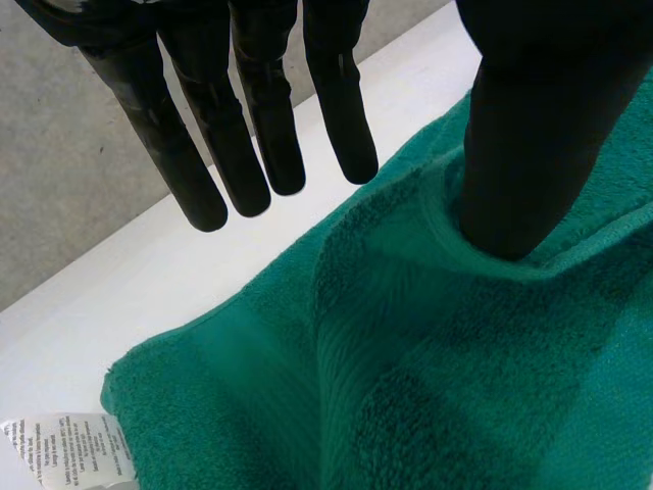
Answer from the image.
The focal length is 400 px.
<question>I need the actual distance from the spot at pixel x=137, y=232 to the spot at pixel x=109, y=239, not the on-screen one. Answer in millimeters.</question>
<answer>62 millimeters</answer>
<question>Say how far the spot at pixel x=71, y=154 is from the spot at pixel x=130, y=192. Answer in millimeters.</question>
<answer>84 millimeters</answer>
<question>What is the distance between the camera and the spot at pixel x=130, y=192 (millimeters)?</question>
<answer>570 millimeters</answer>
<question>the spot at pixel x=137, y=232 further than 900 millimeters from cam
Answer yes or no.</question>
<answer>no</answer>
